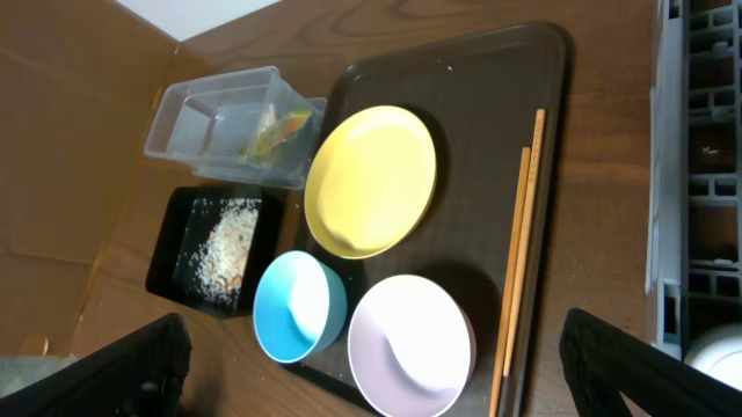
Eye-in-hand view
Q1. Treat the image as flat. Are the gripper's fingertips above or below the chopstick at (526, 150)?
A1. below

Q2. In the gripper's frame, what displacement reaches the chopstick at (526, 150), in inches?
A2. right 5.7 in; down 1.0 in; forward 10.5 in

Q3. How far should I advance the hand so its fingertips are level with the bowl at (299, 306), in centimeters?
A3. roughly 29.4 cm

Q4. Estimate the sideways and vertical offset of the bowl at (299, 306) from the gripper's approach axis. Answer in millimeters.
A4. left 85 mm; down 229 mm

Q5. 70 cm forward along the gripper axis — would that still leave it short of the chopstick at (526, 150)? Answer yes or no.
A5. no

